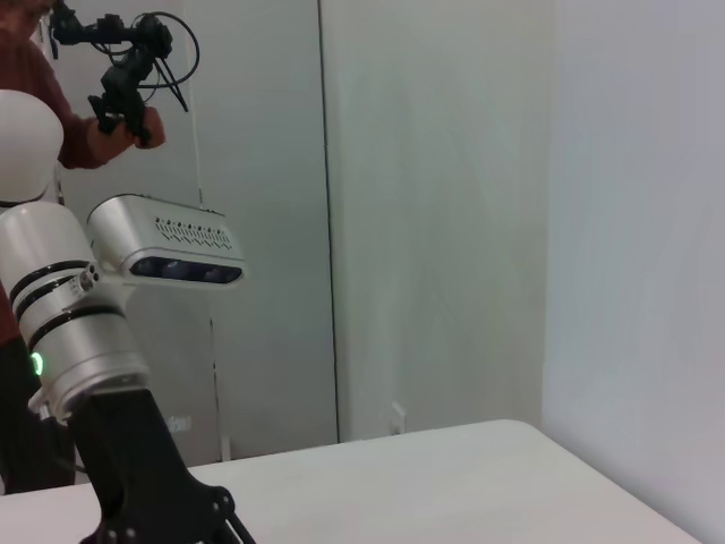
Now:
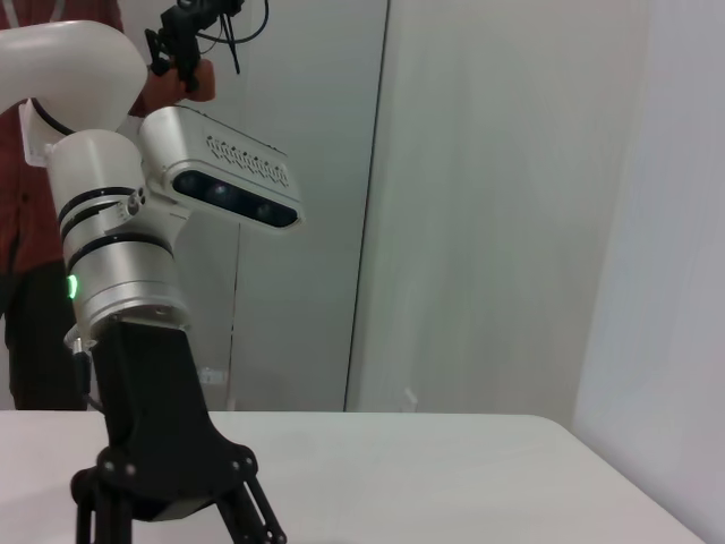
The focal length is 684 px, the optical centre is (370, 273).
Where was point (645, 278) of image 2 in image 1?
[584, 271]
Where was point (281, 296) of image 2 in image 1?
[258, 328]
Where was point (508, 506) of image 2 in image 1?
[481, 512]
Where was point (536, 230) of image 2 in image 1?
[490, 232]
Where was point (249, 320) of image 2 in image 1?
[230, 356]
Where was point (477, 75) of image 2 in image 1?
[415, 88]
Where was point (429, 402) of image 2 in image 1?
[416, 413]
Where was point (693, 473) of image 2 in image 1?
[654, 454]
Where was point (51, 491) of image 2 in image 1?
out of view
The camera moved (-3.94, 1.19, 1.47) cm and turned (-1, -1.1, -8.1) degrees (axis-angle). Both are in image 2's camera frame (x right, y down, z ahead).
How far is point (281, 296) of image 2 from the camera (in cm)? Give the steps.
In image 1: (258, 328)
Lens distortion: small
Corrected for the turn = (258, 328) rotated by (1, 1.1, 8.1) degrees = (266, 301)
Parallax in x = 266 - 281 = -15 px
Pixels from centre = 266 - 370 = -104 px
Depth = (focal length × move right - pixels from centre × move ahead) / parallax = (684 × (-3.94) - (-104) × 1.47) / (-15) = (-2694.96 - (-152.88)) / (-15) = -2542.08 / (-15) = 169.5 cm
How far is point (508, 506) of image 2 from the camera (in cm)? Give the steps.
In image 1: (481, 512)
Lens distortion: small
Corrected for the turn = (481, 512) rotated by (1, 1.1, 8.1) degrees = (460, 513)
Parallax in x = 460 - 508 = -48 px
Pixels from centre = 460 - 370 = 90 px
Depth = (focal length × move right - pixels from centre × move ahead) / parallax = (684 × (-3.94) - 90 × 1.47) / (-48) = (-2694.96 - 132.3) / (-48) = -2827.26 / (-48) = 58.9 cm
